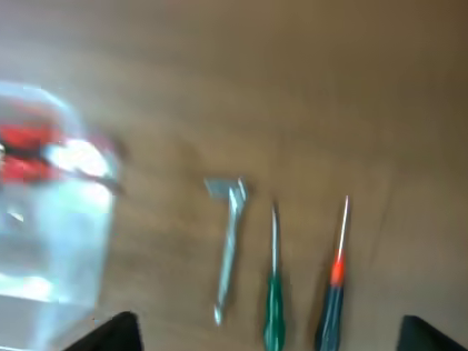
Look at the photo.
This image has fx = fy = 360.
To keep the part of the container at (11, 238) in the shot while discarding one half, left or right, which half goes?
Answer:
Right
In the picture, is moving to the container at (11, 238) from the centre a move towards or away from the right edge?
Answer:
Away from
